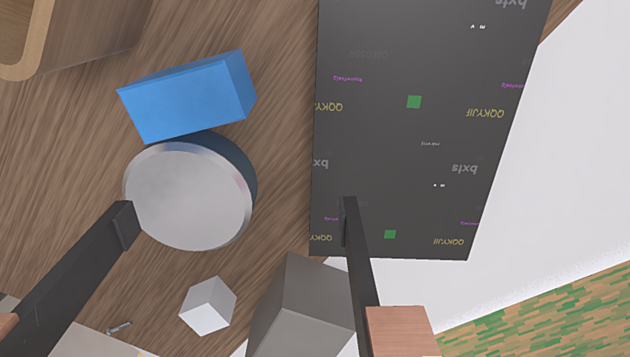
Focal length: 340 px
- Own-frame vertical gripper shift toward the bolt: down
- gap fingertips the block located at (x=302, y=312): 11.9 centimetres
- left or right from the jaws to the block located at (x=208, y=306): left
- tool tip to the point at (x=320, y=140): 7.9 centimetres
